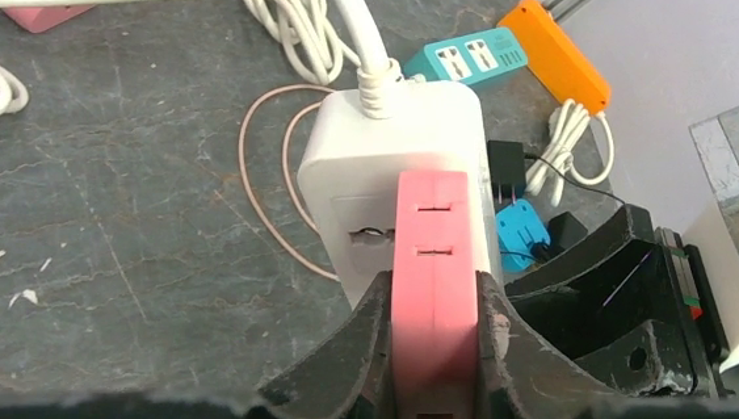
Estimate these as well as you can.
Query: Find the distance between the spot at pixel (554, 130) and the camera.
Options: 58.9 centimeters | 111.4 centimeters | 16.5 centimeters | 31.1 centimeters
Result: 58.9 centimeters
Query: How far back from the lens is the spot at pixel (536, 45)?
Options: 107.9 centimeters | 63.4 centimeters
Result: 63.4 centimeters
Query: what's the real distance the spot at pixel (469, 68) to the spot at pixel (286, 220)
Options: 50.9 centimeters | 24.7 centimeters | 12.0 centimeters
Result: 24.7 centimeters
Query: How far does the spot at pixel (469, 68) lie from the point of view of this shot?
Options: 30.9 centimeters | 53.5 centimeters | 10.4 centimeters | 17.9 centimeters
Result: 53.5 centimeters
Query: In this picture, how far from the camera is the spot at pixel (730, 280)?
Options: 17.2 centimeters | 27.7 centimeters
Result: 17.2 centimeters
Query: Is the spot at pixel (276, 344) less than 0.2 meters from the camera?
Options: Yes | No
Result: No
